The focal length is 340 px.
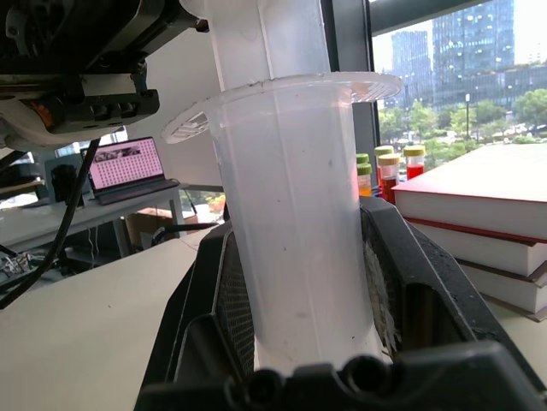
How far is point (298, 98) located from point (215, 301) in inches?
1.76

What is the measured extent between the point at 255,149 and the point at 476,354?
5.6 centimetres

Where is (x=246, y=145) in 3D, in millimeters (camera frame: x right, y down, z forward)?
(-5, -13, 75)

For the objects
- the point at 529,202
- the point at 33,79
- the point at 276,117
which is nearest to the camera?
the point at 276,117

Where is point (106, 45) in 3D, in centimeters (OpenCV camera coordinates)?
(-5.3, -5.1, 10.8)

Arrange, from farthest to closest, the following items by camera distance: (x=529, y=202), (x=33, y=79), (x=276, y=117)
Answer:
1. (x=529, y=202)
2. (x=33, y=79)
3. (x=276, y=117)

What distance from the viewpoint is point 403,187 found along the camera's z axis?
430mm

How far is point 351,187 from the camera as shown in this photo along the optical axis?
0.263 feet

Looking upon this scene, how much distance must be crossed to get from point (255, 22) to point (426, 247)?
0.060 metres

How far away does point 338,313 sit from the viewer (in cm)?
8.3

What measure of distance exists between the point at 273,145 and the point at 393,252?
33mm

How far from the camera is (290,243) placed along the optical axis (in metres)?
0.078

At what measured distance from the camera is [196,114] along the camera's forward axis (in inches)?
3.19

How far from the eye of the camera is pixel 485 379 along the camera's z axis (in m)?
0.051

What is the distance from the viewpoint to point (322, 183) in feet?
0.251

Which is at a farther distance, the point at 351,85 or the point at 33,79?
the point at 33,79

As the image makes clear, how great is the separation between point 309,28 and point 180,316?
0.067 meters

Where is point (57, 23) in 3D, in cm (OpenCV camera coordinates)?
(-6.6, -5.6, 10.4)

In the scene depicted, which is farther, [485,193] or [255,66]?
[485,193]

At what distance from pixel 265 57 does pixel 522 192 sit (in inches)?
13.79

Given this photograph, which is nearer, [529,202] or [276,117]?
[276,117]

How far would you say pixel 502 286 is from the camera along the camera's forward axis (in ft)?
1.128

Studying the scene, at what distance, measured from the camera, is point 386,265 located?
68mm
